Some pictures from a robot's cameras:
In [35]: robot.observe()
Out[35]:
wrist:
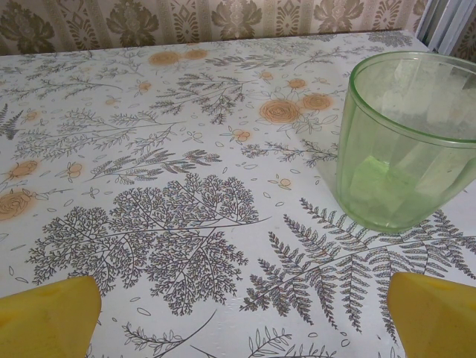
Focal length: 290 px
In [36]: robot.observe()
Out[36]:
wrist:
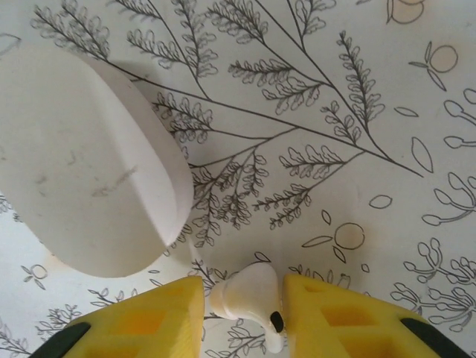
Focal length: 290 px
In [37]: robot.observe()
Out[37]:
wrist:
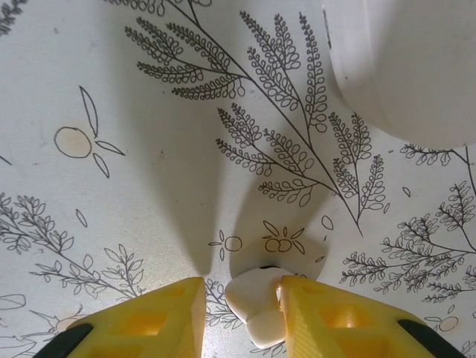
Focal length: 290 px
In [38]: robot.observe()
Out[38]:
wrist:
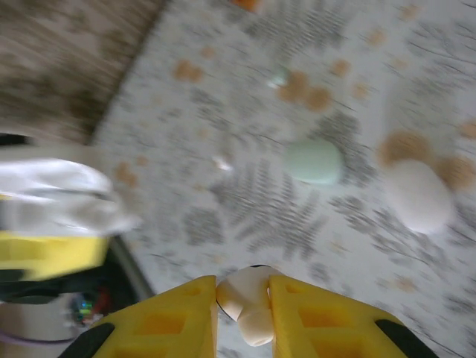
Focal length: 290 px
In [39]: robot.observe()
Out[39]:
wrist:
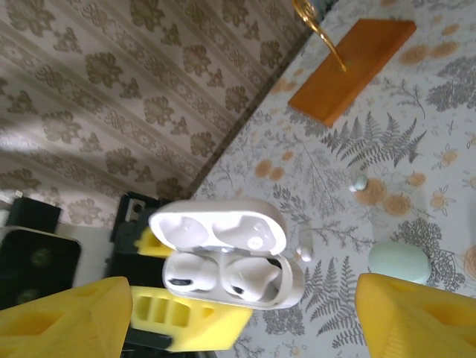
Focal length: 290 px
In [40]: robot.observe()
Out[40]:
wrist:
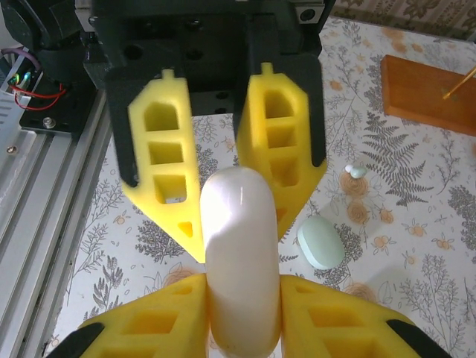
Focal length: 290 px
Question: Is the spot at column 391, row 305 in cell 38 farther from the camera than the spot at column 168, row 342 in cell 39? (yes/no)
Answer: Yes.

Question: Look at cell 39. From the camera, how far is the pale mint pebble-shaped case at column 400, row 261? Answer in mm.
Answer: ~301 mm.

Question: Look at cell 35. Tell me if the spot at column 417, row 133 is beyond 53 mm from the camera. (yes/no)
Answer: Yes.

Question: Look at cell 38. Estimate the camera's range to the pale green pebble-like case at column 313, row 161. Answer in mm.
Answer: ~277 mm.

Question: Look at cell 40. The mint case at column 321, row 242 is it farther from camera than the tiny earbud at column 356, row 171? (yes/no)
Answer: No.

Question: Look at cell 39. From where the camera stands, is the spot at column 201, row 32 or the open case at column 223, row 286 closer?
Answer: The open case at column 223, row 286.

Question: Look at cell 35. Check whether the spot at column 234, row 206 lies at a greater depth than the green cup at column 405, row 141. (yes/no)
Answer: Yes.

